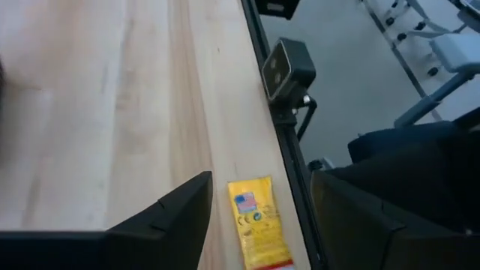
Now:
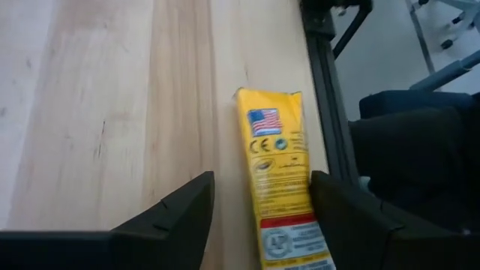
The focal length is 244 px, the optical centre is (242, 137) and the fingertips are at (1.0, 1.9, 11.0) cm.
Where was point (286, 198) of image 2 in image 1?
[265, 252]
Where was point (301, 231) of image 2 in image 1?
out of view
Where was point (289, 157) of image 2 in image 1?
[263, 224]
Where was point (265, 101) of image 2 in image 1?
[244, 188]
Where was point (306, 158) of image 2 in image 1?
[276, 223]
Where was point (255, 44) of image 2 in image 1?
[239, 143]
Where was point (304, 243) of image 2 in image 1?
out of view
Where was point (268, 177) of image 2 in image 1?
[251, 240]
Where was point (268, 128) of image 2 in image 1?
[248, 207]
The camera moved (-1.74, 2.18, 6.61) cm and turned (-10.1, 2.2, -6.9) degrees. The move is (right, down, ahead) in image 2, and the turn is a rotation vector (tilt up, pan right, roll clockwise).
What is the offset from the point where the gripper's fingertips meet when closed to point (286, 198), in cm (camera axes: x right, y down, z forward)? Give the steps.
Same point in image 1: (265, 252)
Lens distortion: small
With the camera's turn undone = (265, 252) rotated by (10.1, -2.2, 6.9) degrees = (244, 204)
Shift in x = 244 − 286 = -42 px
Pixels from centre = 244 − 242 = 2 px
Depth = (focal length × move right − pixels from centre × move ahead) / shift = (244 × (-1.74) − 2 × 6.61) / (-42) = (-424.56 − 13.22) / (-42) = -437.78 / (-42) = 10.4 cm
Right of the camera = (x − centre x) × depth / focal length = (286 − 242) × 10.4 / 244 = 1.9 cm
Down from the camera = (y − centre y) × depth / focal length = (198 − 137) × 10.4 / 244 = 2.6 cm
Offset = (right, down, depth) − fingertips = (1.9, 2.6, 10.4) − (1.0, 1.9, 11.0) = (0.9, 0.7, -0.6) cm
If I closed now, would that point be between the fingertips? yes
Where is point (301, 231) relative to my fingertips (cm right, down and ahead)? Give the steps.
Same point in image 1: out of view, so can't triangulate
Estimated depth ≈ 9.7 cm
Right of the camera = (x − centre x) × depth / focal length = (301 − 242) × 9.7 / 244 = 2.3 cm
Down from the camera = (y − centre y) × depth / focal length = (231 − 137) × 9.7 / 244 = 3.7 cm
Offset = (right, down, depth) − fingertips = (2.3, 3.7, 9.7) − (1.0, 1.9, 11.0) = (1.3, 1.8, -1.3) cm
If I closed now, would that point be between the fingertips? maybe
